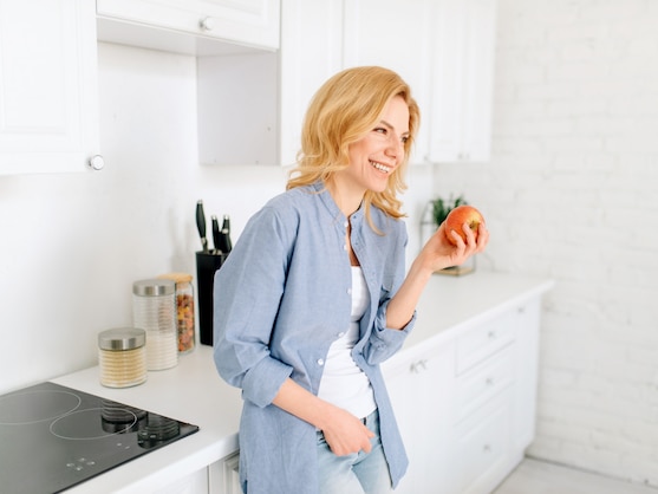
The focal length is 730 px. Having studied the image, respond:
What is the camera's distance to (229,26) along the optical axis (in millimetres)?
1681

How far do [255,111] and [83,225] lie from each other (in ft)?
1.74

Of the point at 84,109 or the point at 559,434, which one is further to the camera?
the point at 559,434

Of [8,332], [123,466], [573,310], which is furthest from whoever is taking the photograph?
[573,310]

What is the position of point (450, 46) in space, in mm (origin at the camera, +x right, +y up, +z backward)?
(440, 724, -2620)

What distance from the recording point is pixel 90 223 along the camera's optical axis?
1834mm

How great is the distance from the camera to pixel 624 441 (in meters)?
2.93

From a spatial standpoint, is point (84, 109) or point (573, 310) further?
point (573, 310)

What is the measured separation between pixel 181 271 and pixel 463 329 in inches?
35.0

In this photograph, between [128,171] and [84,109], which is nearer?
[84,109]

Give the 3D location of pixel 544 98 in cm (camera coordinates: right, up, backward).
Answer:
(87, 60, -295)

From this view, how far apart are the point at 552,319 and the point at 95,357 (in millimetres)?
1944

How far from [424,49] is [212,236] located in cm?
100

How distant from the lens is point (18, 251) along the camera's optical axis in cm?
168

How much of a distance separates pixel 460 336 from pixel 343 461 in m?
1.02

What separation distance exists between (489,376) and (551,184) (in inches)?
34.3

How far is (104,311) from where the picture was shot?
190 cm

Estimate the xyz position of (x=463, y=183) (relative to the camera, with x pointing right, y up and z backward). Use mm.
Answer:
(594, 279, -3196)

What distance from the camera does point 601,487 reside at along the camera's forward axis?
9.46 ft

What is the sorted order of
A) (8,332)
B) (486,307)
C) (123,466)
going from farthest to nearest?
1. (486,307)
2. (8,332)
3. (123,466)

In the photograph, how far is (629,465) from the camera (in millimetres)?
2936

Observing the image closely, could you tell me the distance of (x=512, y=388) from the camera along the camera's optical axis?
2.84m

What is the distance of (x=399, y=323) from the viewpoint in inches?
61.3
